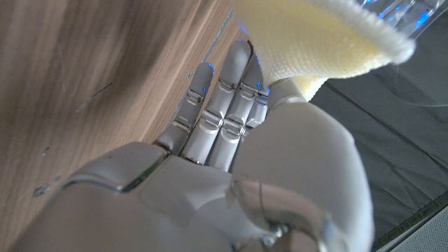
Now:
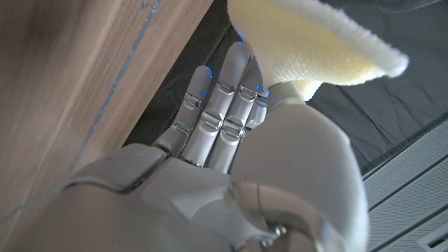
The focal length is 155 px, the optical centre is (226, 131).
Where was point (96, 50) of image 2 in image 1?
[154, 114]
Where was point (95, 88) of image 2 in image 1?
[148, 141]
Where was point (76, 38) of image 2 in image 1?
[143, 110]
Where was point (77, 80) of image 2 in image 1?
[138, 138]
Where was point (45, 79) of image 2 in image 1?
[119, 143]
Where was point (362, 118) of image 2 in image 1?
[410, 148]
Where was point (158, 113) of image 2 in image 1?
hidden
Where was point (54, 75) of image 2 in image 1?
[125, 138]
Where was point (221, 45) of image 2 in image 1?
hidden
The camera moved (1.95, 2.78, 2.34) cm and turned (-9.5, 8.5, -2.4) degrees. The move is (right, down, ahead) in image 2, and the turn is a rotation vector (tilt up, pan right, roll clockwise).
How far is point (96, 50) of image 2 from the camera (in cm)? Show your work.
Same point in image 1: (154, 114)
Lens distortion: small, but non-square pixels can throw off triangulation
Depth ~ 21.5 cm
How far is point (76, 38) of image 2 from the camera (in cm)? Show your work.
Same point in image 1: (143, 110)
Lens distortion: small, but non-square pixels can throw off triangulation
Depth ~ 18.0 cm
